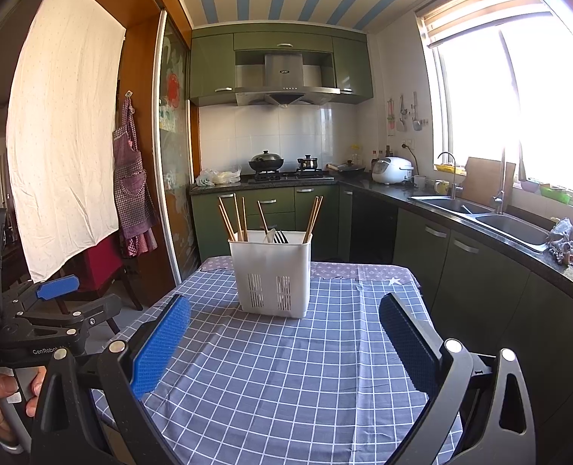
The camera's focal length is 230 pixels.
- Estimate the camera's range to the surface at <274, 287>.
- Somewhere near 417 millimeters.
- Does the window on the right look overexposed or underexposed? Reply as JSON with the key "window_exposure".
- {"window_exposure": "overexposed"}
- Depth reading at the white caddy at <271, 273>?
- Close to 407 millimeters.
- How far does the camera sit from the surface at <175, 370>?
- Approximately 296 millimeters.
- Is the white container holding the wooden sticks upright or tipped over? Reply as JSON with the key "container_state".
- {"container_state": "upright"}
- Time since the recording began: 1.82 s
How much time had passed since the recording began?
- 1.82 s had passed since the recording began.
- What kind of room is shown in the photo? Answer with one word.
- Kitchen
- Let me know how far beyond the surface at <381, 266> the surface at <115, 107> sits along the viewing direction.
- Around 419 millimeters, I think.
